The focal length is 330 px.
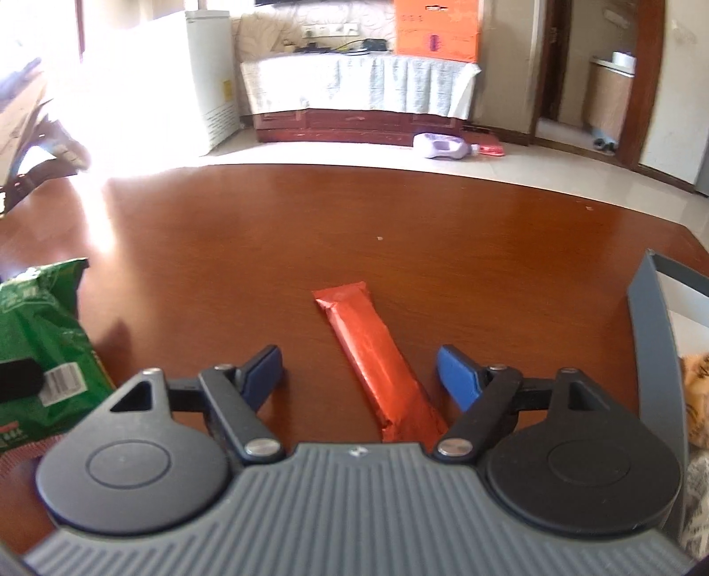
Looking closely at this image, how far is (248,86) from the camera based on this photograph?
5.107ft

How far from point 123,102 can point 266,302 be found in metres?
2.12

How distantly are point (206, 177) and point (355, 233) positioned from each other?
227mm

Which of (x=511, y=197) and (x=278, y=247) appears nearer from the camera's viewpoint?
(x=278, y=247)

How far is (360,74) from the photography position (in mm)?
1461

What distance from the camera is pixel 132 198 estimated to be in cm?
33.3

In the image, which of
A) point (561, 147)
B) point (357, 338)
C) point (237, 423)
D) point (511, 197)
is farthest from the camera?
point (561, 147)

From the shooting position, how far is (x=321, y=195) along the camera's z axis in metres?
0.31

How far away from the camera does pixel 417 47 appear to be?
1.36 metres

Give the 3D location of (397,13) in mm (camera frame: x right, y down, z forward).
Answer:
(178, -1263, 1229)

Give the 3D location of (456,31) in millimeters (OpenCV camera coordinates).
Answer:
(459, -1164, 1223)

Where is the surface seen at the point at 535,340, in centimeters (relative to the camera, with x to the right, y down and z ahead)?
(10.8, 4.2, 17.9)

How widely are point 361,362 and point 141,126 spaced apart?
7.003ft

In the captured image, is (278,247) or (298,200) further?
(298,200)

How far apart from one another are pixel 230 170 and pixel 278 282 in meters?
0.23

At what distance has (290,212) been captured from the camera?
0.29m

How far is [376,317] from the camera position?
0.588ft

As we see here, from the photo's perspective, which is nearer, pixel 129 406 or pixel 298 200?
pixel 129 406

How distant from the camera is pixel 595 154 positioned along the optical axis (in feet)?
6.45

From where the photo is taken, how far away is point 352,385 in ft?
0.53

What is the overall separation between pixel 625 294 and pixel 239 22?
243.5 centimetres

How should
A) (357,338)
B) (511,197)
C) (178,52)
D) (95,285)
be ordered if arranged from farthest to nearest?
1. (178,52)
2. (511,197)
3. (95,285)
4. (357,338)

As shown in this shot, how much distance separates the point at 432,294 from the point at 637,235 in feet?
0.92
